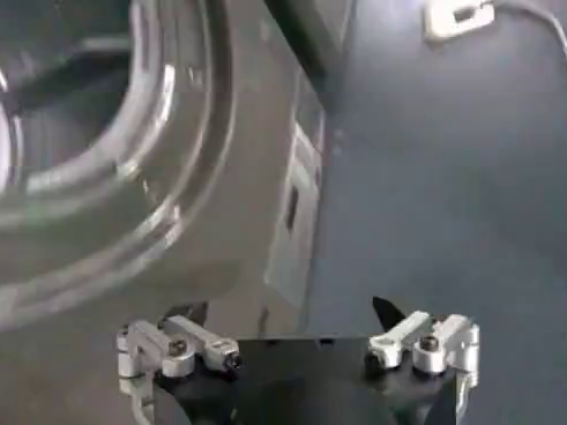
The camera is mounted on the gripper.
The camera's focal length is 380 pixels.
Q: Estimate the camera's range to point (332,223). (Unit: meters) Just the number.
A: 0.44
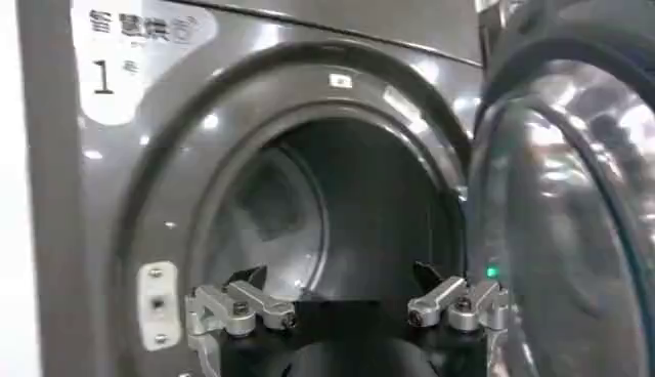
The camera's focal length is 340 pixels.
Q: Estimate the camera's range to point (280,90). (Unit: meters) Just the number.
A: 0.41
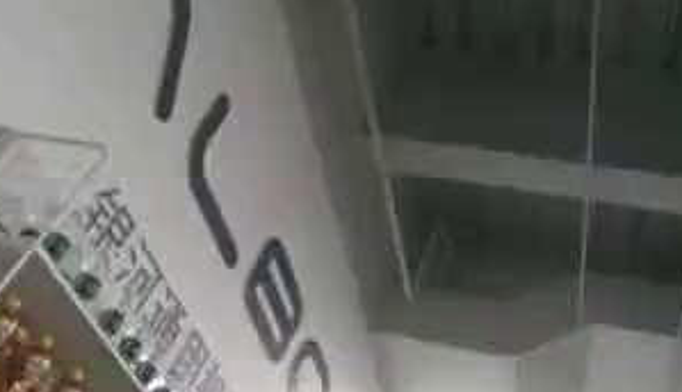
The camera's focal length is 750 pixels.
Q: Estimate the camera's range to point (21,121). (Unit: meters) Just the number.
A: 2.00
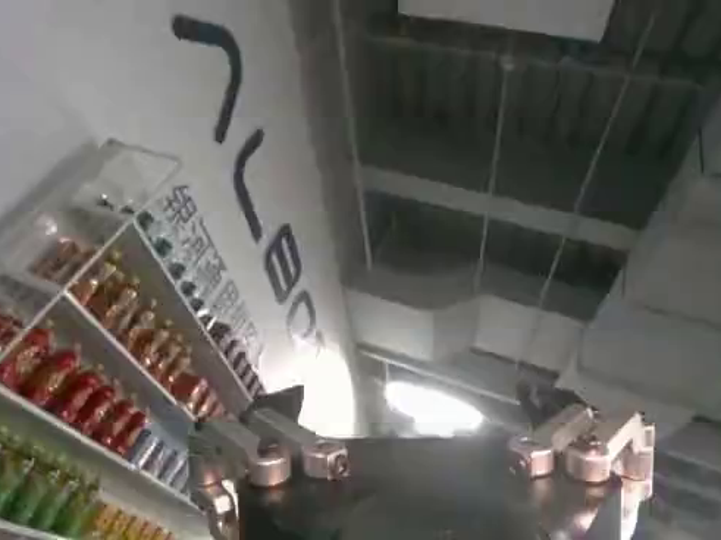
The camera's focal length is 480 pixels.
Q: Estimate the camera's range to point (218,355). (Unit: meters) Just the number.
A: 2.32
